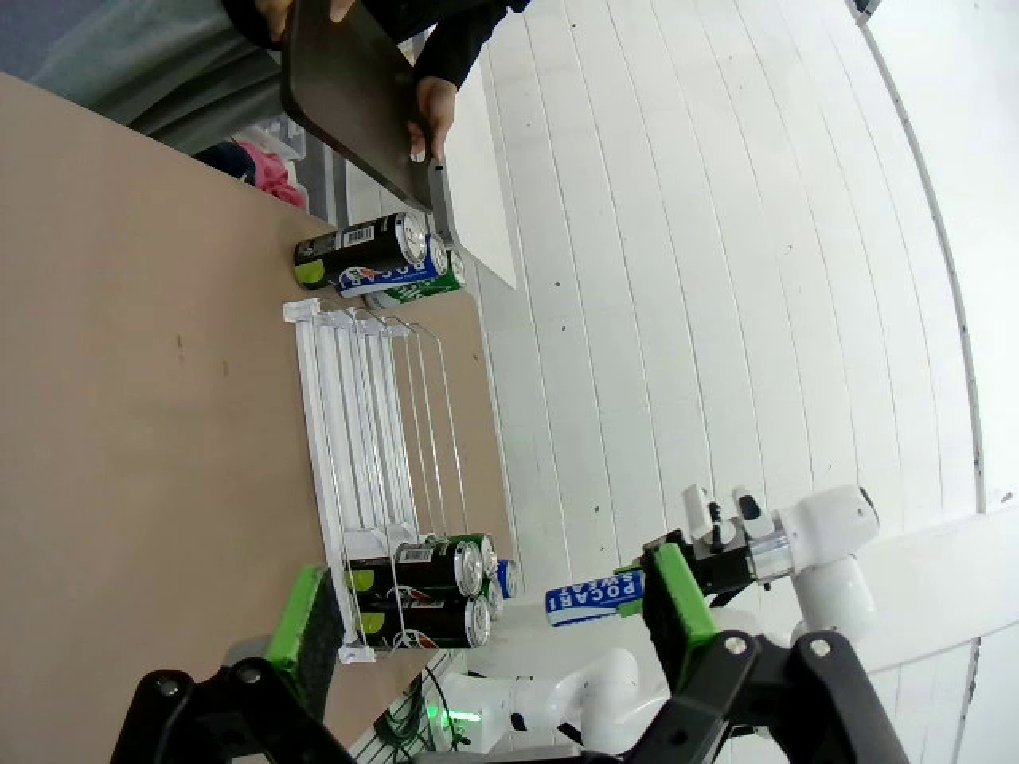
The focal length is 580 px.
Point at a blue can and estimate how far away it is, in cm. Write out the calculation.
Location: (359, 282)
Edges: (341, 295), (445, 250)
Size in the image = √((445 − 341)² + (295 − 250)²) = 113 px
Real size ≈ 13.4 cm
Depth = focal length × real size ÷ size in the image = 580 × 13.4 ÷ 113 = 68.8 cm
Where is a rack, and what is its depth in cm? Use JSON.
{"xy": [373, 414], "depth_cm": 69.9}
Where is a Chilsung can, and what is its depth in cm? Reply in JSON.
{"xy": [433, 572], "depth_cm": 53.4}
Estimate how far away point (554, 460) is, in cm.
214.5
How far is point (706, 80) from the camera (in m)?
2.06
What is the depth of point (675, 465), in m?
2.04
